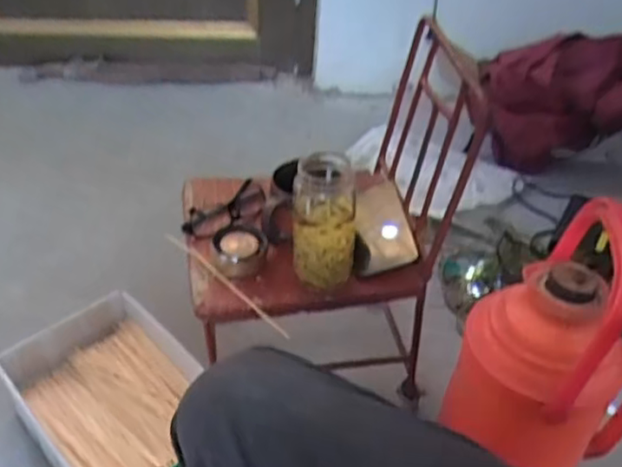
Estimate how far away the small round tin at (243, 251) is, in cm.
79.0
